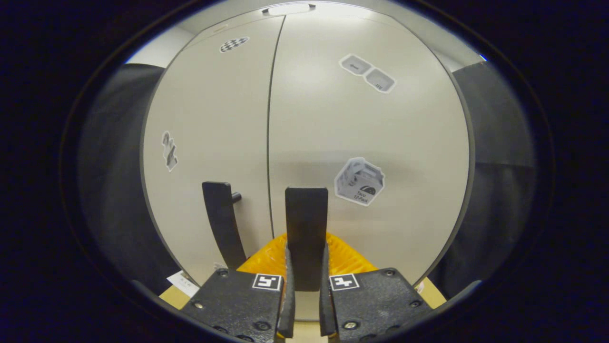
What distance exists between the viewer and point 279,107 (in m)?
0.133

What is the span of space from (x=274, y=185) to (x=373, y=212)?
4.05 inches

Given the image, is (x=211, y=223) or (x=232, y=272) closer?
(x=232, y=272)

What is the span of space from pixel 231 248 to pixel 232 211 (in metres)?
0.051

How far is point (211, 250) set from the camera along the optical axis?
0.166 metres

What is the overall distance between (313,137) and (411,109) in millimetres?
114

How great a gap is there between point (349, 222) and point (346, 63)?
0.193m

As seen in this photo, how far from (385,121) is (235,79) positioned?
0.173m

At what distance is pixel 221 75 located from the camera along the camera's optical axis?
0.130 metres

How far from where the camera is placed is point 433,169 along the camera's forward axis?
126 millimetres

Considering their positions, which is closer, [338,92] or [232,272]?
[232,272]

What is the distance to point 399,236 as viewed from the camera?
0.462 ft

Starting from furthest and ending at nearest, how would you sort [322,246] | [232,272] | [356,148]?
[356,148], [322,246], [232,272]

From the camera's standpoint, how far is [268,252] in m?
0.101

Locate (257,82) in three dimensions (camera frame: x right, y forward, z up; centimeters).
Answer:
(-5.3, 13.3, 11.6)

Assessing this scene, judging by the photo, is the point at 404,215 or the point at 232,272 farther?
the point at 404,215

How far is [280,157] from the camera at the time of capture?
0.140 m

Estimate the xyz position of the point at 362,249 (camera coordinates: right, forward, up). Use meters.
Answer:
(0.066, 0.146, -0.097)

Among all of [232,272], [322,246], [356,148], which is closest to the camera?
[232,272]

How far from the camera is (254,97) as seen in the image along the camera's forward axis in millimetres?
136

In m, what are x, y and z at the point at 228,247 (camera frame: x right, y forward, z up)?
(-0.080, 0.128, -0.086)

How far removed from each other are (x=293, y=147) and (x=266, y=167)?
35mm

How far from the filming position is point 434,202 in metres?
0.131
